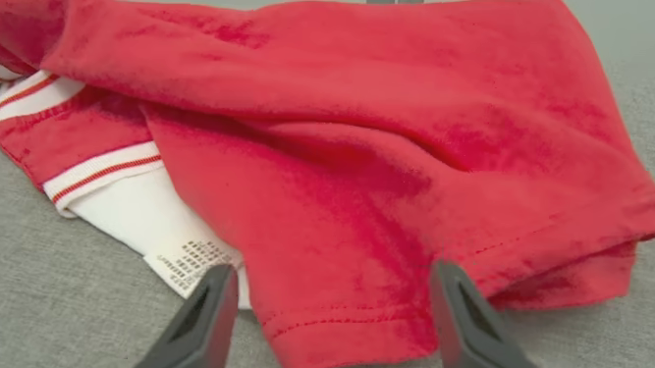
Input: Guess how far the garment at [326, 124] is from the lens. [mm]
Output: 176 mm
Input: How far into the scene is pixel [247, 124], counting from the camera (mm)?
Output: 193 mm
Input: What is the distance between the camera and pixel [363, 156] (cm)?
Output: 16.7 cm
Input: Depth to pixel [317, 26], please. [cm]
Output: 27.5 cm
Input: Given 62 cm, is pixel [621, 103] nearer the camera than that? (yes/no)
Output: yes
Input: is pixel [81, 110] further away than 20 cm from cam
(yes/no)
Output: yes
